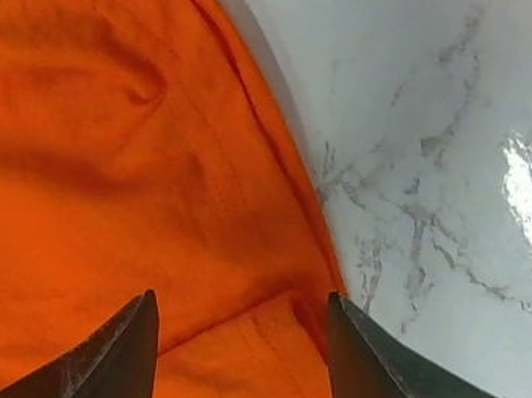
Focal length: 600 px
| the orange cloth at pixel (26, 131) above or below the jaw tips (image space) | above |
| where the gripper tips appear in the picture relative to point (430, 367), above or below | above |
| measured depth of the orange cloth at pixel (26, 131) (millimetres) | 195 |
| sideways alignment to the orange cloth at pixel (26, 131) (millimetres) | left by 71 |
